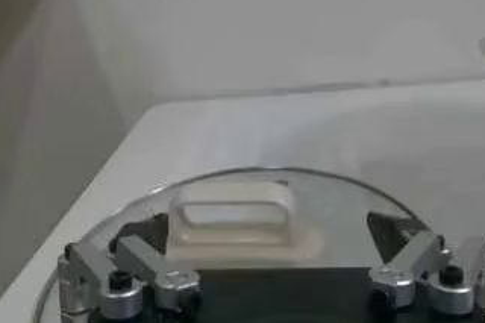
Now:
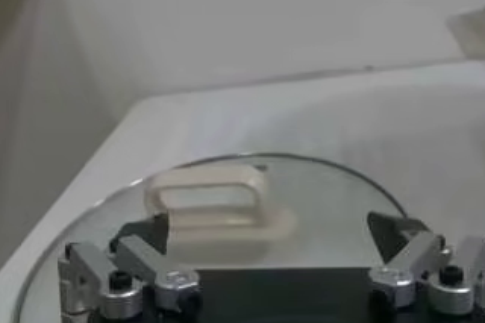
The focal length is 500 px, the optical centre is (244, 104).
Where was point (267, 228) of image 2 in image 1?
[294, 247]
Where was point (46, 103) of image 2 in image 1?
[56, 106]
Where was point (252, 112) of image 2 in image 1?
[268, 124]
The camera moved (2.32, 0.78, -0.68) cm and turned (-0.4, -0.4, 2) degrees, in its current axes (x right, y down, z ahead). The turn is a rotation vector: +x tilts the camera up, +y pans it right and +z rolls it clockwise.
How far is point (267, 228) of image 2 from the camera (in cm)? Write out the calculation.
In image 1: (294, 247)
Lens distortion: small
Corrected for the turn = (294, 247) rotated by (0.4, 0.4, -2) degrees = (302, 241)
Shift in x = 302 - 267 = 35 px
Pixels from centre = 302 - 244 = 58 px
Depth = (focal length · move right - pixels from centre · move ahead) / shift = (500 · 2.32 - 58 · (-0.68)) / 35 = (1160 - (-39.44)) / 35 = 1199.44 / 35 = 34.3 cm
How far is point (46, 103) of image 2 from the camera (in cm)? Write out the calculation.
In image 1: (56, 106)
Lens distortion: small
Corrected for the turn = (56, 106) rotated by (0.4, 0.4, -2) degrees = (60, 109)
Shift in x = 60 - 46 = 14 px
Pixels from centre = 60 - 244 = -184 px
Depth = (focal length · move right - pixels from centre · move ahead) / shift = (500 · 2.32 - (-184) · (-0.68)) / 14 = (1160 - 125.12) / 14 = 1034.88 / 14 = 73.9 cm
